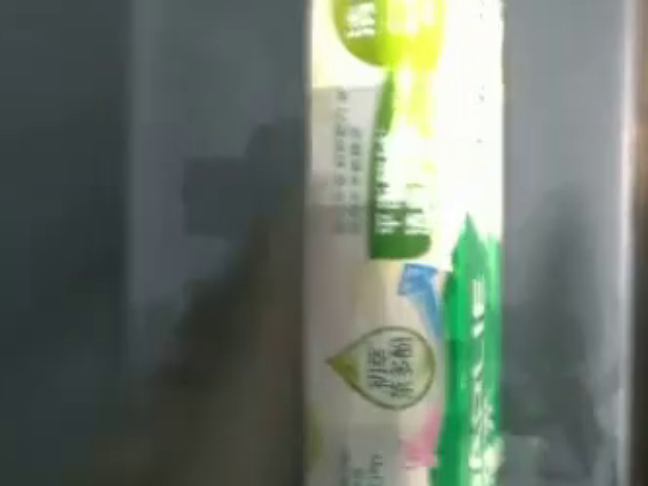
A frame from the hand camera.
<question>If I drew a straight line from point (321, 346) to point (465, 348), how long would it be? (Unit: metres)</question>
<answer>0.028m.</answer>
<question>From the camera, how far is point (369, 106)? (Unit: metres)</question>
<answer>0.121m.</answer>
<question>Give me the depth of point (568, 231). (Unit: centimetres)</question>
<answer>16.1cm.</answer>
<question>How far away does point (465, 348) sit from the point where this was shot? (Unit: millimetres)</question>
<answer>122mm.</answer>
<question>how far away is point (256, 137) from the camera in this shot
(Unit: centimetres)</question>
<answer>19.5cm.</answer>
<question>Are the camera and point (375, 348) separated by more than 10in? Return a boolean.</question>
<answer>False</answer>
